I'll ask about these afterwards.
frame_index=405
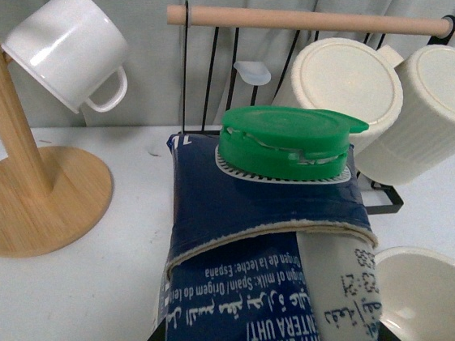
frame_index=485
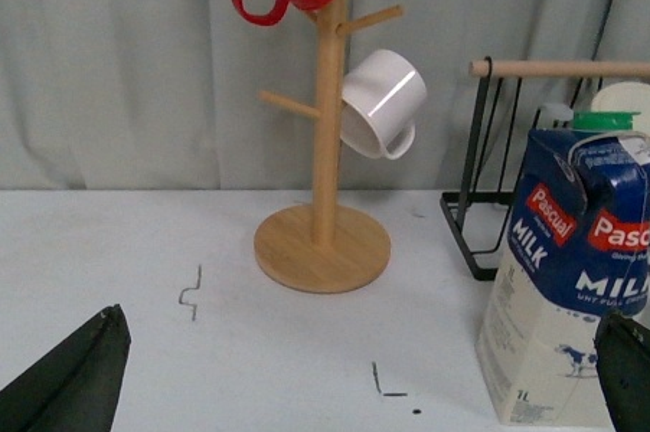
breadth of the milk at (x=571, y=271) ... 0.09 m
